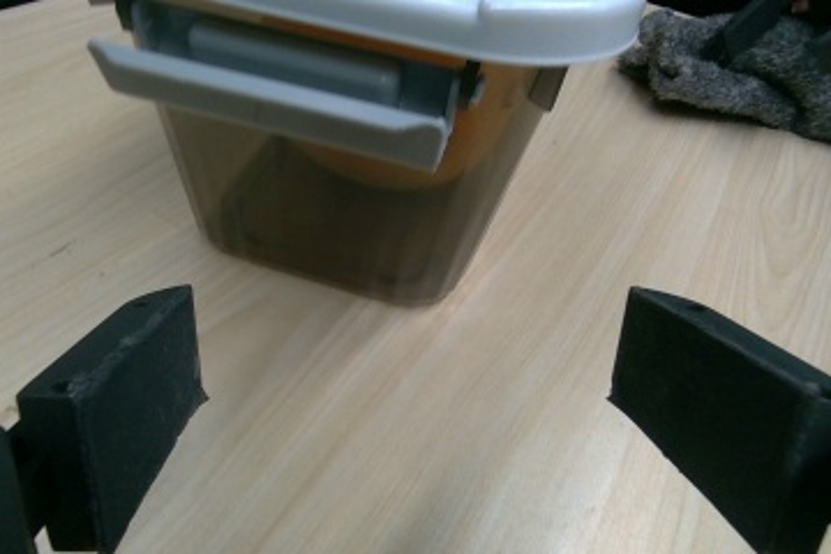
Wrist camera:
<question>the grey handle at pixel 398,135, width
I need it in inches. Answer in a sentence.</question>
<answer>Edge to edge, the grey handle at pixel 398,135 spans 0.5 in.</answer>
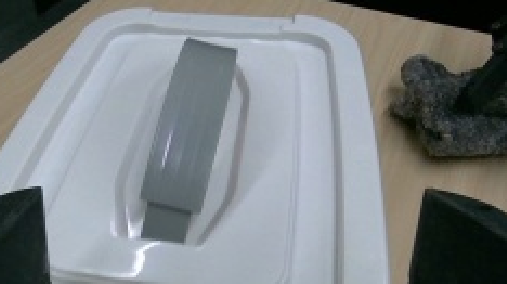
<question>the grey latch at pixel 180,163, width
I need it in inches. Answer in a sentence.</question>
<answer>Edge to edge, the grey latch at pixel 180,163 spans 0.9 in.</answer>
